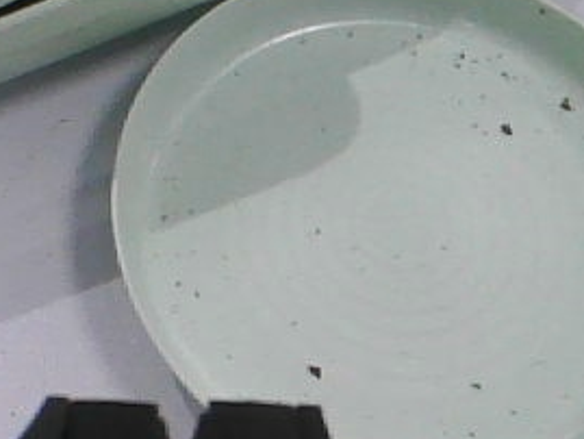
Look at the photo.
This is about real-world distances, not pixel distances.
Distance (the spot at [424, 31], the spot at [61, 427]): 30 centimetres
depth to the spot at [61, 427]: 10 centimetres
camera-to-spot at [506, 272] distance: 35 centimetres
camera depth of the spot at [411, 11]: 38 centimetres
less depth (the spot at [424, 31] vs the spot at [57, 433]): the spot at [57, 433]
